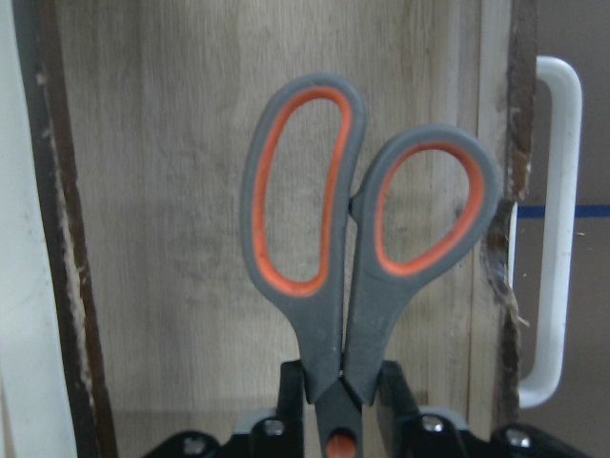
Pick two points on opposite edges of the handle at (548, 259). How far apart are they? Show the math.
Physical span ~ 16.4 cm
Edge pixels: (541, 403), (560, 60)
Span in pixels = sqrt((560 - 541)**2 + (403 - 60)**2) = 344 px
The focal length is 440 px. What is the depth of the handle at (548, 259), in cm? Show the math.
Distance from the camera = focal length * physical span / span in pixels = 440 * 16.4 / 344 = 21.0 cm
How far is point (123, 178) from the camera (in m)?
0.24
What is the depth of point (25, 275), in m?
0.15
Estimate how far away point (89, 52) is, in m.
0.23
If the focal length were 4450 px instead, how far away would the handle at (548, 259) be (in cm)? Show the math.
Distance from the camera = focal length * physical span / span in pixels = 4450 * 16.4 / 344 = 212.2 cm
